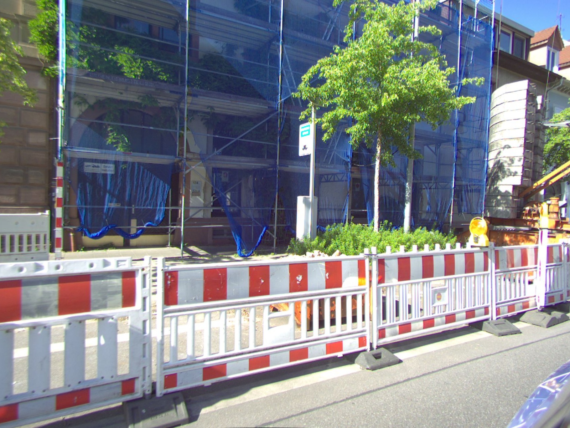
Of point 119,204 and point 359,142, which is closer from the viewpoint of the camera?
point 119,204

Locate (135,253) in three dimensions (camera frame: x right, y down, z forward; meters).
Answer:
(-3.66, 0.93, 8.50)

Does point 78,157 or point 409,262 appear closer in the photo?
point 409,262

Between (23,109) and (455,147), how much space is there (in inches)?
628

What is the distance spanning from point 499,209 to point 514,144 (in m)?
1.88

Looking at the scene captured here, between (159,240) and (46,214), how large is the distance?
3533 millimetres

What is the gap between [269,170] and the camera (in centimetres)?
1072

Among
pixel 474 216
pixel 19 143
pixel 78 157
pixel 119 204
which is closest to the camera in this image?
pixel 19 143

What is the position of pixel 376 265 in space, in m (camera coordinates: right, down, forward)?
(2.00, 1.08, 7.87)

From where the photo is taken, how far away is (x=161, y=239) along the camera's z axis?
998 centimetres

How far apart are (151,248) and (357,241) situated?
211 inches

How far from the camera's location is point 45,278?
6076mm

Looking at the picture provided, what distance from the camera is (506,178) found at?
1104cm

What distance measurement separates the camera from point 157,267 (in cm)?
726

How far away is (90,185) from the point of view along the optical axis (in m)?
7.29

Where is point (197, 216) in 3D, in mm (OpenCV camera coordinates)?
(-2570, 65, 10225)

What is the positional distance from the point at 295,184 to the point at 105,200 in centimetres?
591

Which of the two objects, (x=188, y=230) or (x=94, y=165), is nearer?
(x=94, y=165)

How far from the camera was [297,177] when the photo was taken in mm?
11687

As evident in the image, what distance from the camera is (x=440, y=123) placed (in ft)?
51.5

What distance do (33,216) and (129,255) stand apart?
86.7 inches

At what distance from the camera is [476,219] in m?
17.3

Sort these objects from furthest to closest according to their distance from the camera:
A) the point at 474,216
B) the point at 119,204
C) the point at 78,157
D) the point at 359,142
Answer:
the point at 474,216 > the point at 359,142 > the point at 119,204 > the point at 78,157
